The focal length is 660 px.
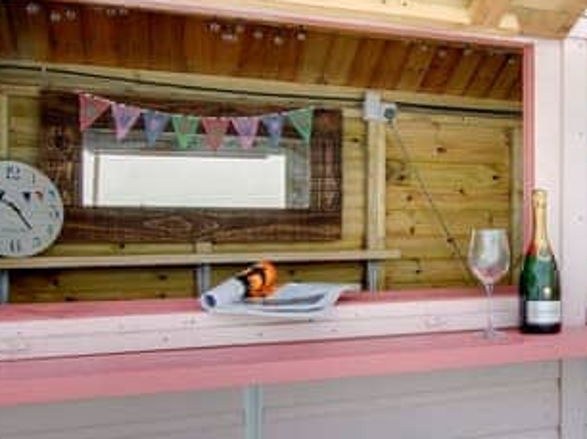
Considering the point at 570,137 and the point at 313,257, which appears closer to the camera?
the point at 570,137

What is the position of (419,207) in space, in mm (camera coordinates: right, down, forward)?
(741, -68, 3816)

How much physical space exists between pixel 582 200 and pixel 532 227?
0.59 ft

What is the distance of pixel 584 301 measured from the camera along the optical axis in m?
1.55

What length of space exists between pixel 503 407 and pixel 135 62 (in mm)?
2779

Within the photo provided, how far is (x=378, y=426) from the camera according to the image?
146cm

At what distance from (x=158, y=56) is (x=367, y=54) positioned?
109 centimetres

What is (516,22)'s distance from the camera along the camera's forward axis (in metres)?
1.49

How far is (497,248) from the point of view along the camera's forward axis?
4.53 ft

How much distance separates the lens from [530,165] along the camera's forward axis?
156 cm

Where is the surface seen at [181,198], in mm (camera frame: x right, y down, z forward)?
(-574, -106, 3654)

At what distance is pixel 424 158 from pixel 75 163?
187cm

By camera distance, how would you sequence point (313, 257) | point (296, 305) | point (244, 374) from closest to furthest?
point (244, 374) → point (296, 305) → point (313, 257)

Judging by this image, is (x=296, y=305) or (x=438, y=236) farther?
(x=438, y=236)

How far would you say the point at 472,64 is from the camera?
3.71 meters

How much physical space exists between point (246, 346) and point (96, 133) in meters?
2.51

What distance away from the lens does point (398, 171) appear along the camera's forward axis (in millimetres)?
3800

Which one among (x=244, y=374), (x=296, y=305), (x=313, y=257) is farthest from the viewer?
(x=313, y=257)

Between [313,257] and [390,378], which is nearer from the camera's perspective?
[390,378]

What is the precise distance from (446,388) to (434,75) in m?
2.62

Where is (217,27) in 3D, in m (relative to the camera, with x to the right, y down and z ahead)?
(-0.35, -0.94, 3.43)

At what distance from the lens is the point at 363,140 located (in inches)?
149

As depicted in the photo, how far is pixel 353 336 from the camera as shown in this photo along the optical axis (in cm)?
144
